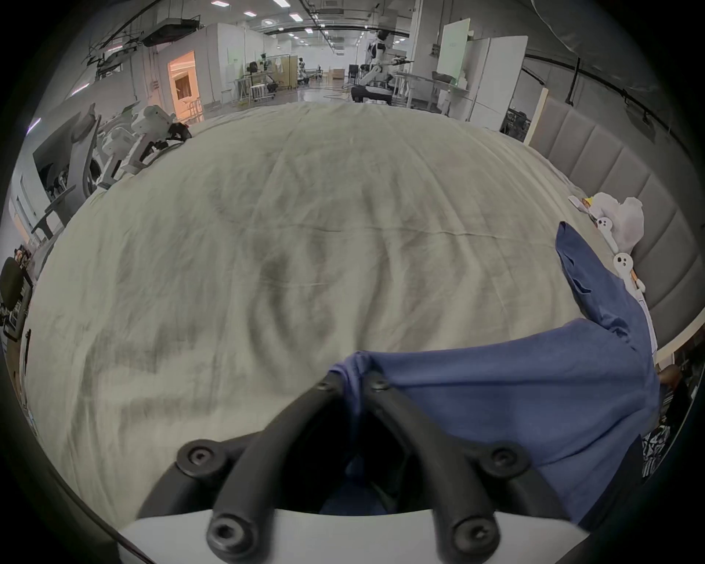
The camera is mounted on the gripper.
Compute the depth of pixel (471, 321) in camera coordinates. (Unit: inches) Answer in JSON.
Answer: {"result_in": 5.1}
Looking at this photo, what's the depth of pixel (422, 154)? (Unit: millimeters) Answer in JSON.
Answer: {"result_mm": 292}
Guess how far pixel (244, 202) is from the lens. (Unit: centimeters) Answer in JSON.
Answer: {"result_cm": 18.5}
